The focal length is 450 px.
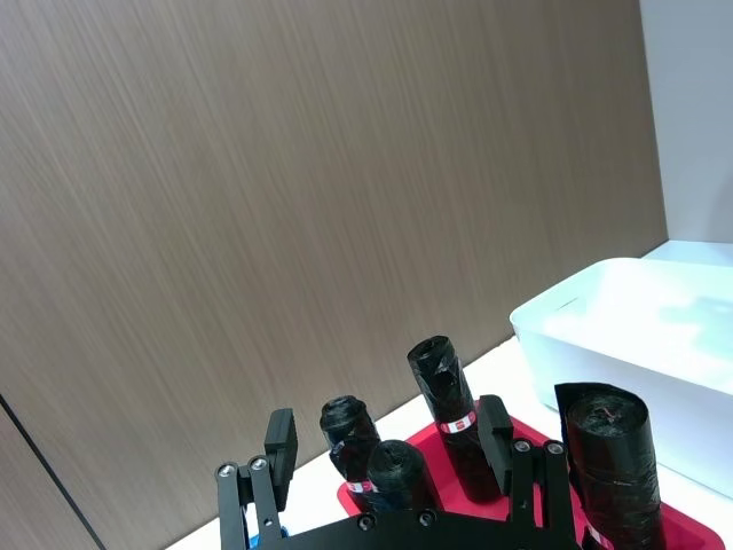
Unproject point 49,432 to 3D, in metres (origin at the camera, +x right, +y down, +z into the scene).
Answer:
(-0.319, 0.163, 0.448)

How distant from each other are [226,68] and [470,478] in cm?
48.1

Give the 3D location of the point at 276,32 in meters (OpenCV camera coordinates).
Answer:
(-0.101, -0.261, 0.495)

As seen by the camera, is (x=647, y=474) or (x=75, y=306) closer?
(x=647, y=474)

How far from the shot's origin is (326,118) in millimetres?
532

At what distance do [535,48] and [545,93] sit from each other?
0.064 meters

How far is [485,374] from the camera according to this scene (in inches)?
25.07

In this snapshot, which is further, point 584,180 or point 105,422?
point 584,180

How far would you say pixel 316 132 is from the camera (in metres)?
0.529

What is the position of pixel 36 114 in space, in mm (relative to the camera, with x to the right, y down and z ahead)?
(-307, -144, 413)

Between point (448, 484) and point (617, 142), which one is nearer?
point (448, 484)

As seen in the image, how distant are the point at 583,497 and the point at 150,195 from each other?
1.509 feet

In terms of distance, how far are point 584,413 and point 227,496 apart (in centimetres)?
21.7

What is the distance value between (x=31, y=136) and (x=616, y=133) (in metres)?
0.797

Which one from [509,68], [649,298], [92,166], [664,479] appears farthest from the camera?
[509,68]

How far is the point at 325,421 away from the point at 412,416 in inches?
10.41

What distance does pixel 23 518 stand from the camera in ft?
1.464

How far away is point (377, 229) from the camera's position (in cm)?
57.9

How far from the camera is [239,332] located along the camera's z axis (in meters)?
0.520

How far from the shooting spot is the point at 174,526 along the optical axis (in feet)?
1.683

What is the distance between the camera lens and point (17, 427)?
0.436 metres

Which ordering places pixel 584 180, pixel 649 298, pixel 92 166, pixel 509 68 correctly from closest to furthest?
pixel 92 166 → pixel 649 298 → pixel 509 68 → pixel 584 180

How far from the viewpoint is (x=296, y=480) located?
555 millimetres
